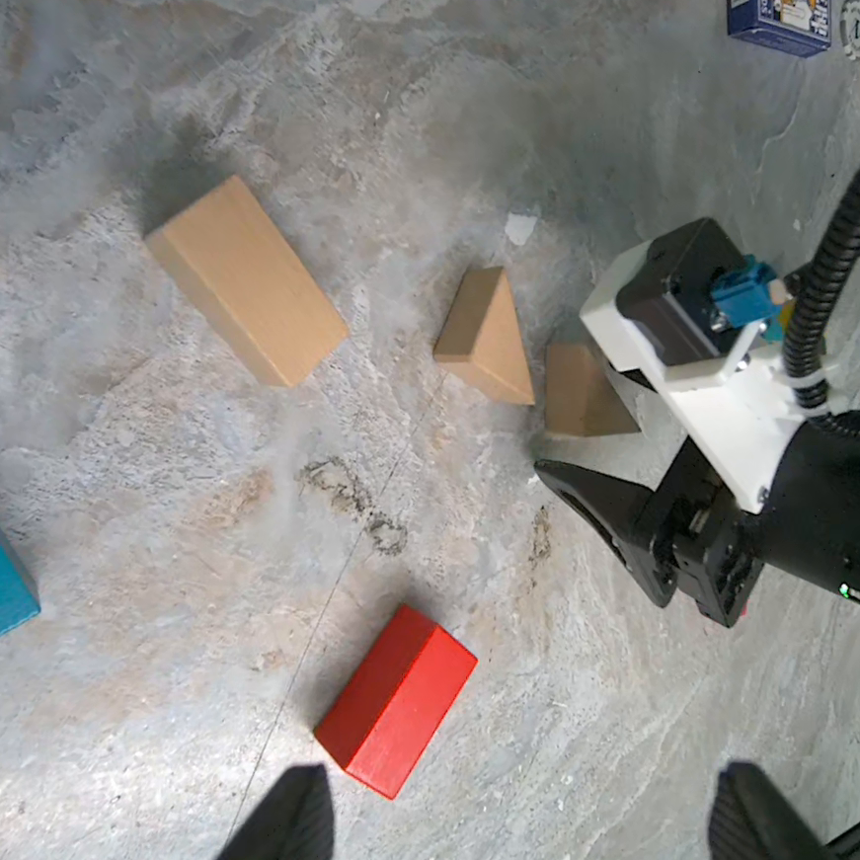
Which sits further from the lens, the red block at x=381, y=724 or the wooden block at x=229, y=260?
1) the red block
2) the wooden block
1
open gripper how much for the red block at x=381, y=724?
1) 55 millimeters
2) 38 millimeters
2
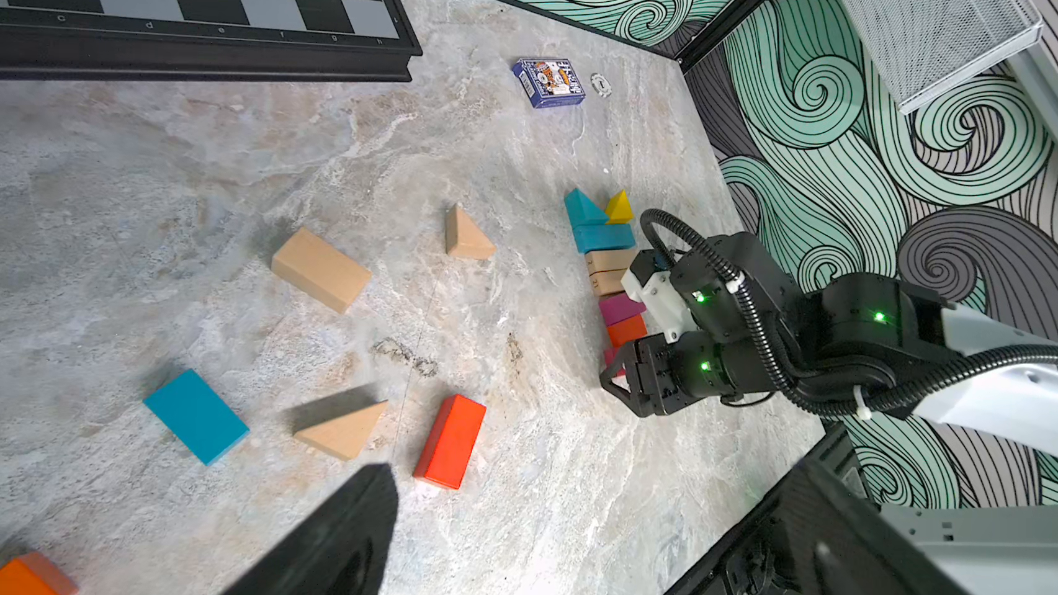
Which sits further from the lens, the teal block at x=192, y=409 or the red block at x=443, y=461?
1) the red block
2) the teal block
1
